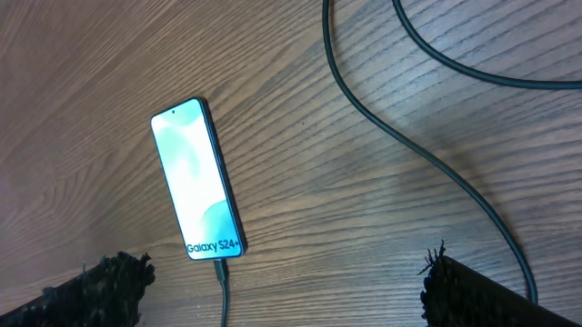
Q: Do you need to move left to be aligned with the phone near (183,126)?
A: yes
Q: Project the fingertip-to-phone vector onto the approach axis: how long is it? I need it in millimeters. Tell me briefly.
A: Around 205 millimetres to go.
